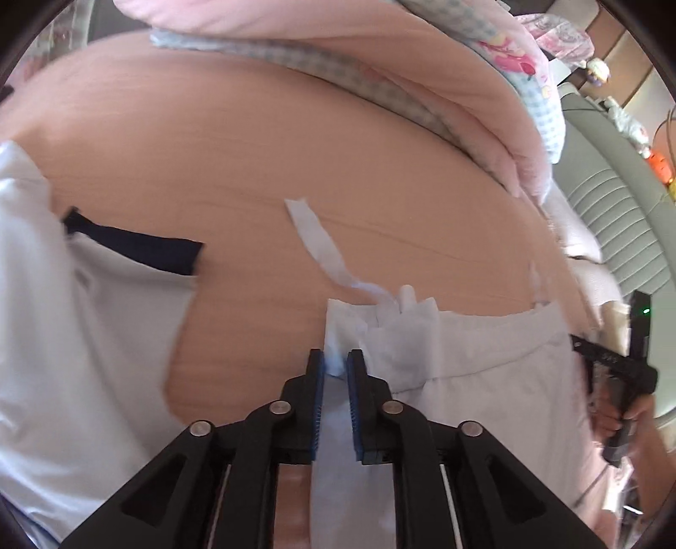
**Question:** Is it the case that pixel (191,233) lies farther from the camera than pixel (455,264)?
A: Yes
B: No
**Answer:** B

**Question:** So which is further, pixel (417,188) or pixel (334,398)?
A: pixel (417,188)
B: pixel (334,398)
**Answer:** A

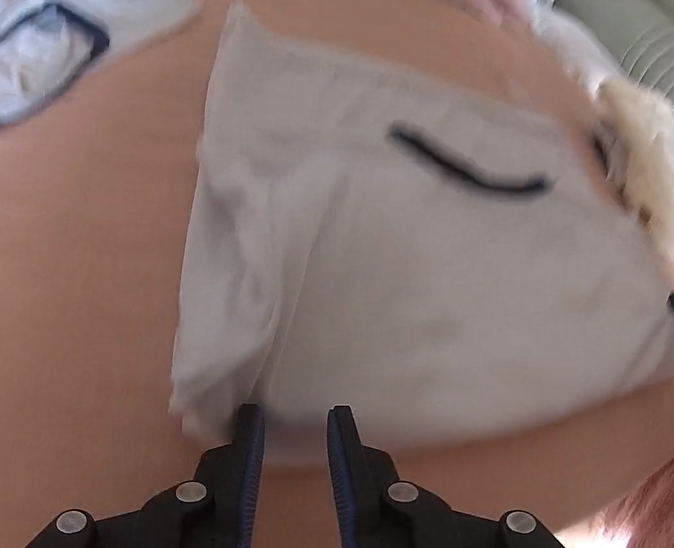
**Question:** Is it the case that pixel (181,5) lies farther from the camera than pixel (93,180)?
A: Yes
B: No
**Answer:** A

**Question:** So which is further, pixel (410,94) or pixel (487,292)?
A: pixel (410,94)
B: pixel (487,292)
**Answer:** A

